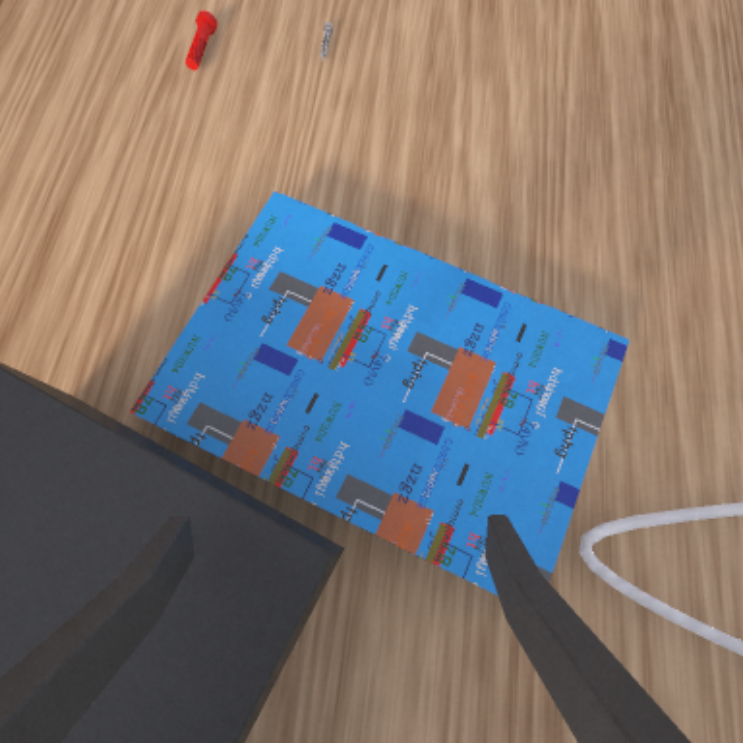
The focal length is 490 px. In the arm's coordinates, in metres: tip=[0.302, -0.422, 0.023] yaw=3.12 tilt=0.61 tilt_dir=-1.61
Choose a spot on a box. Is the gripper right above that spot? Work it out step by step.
Box: pixel (51, 534)
Spot straight below the gripper: (351, 535)
Offset right in the picture ≈ -0.090 m
Offset up in the picture ≈ 0.000 m
Picture right, in the arm's axes = (cos(yaw), sin(yaw)) = (cos(3.12), sin(3.12)) = (-1.000, 0.022)
Picture up, in the arm's axes = (-sin(yaw), cos(yaw)) = (-0.022, -1.000)
Move = offset right × picture right + offset up × picture up = -0.090 × (-1.000, 0.022) + 0.000 × (-0.022, -1.000) = (0.090, -0.002) m
New position = tip + move = (0.302, -0.422) + (0.090, -0.002) = (0.392, -0.424) m
Length of the move = √(0.090² + (-0.002)²) = 0.090 m
Lined up (within 0.02 m)? 0.090 ≥ 0.02, so no
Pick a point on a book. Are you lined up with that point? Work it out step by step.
Book: pixel (389, 387)
Spot straight below the gripper: (351, 535)
Offset right in the picture ≈ 0.017 m
Offset up in the picture ≈ 0.063 m
Picture right, in the arm's axes = (cos(yaw), sin(yaw)) = (cos(3.12), sin(3.12)) = (-1.000, 0.022)
Picture up, in the arm's axes = (-sin(yaw), cos(yaw)) = (-0.022, -1.000)
Move = offset right × picture right + offset up × picture up = 0.017 × (-1.000, 0.022) + 0.063 × (-0.022, -1.000) = (-0.018, -0.063) m
New position = tip + move = (0.302, -0.422) + (-0.018, -0.063) = (0.284, -0.485) m
Length of the move = √((-0.018)² + (-0.063)²) = 0.066 m
Lined up (within 0.02 m)? 0.066 ≥ 0.02, so no
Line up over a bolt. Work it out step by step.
Bolt: pixel (326, 39)
Spot straight below the gripper: (351, 535)
Offset right in the picture ≈ -0.020 m
Offset up in the picture ≈ 0.298 m
Picture right, in the arm's axes = (cos(yaw), sin(yaw)) = (cos(3.12), sin(3.12)) = (-1.000, 0.022)
Picture up, in the arm's axes = (-sin(yaw), cos(yaw)) = (-0.022, -1.000)
Move = offset right × picture right + offset up × picture up = -0.020 × (-1.000, 0.022) + 0.298 × (-0.022, -1.000) = (0.013, -0.298) m
New position = tip + move = (0.302, -0.422) + (0.013, -0.298) = (0.315, -0.720) m
Length of the move = √(0.013² + (-0.298)²) = 0.298 m
Lined up already (within 0.02 m)? 0.298 ≥ 0.02, so no
